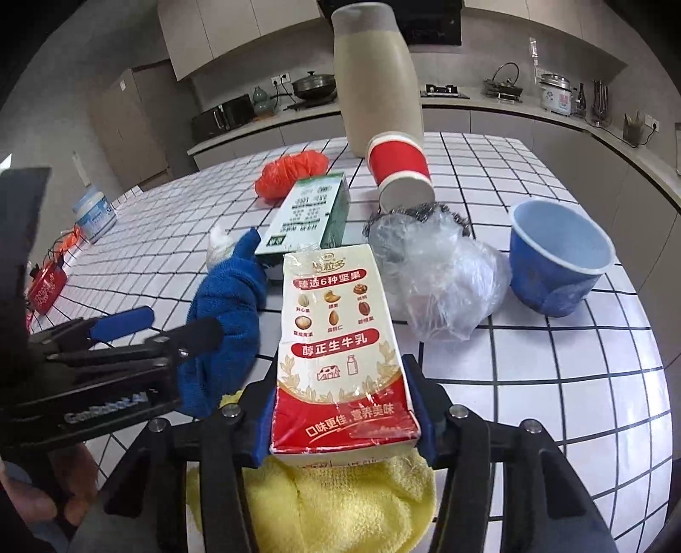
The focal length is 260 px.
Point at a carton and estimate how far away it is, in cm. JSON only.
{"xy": [344, 408], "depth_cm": 8.7}
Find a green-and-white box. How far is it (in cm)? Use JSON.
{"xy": [310, 219], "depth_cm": 20.3}
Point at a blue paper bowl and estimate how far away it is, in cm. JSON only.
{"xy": [561, 252], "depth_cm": 15.6}
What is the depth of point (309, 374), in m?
0.098
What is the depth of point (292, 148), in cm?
49.7
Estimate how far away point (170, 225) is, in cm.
37.9
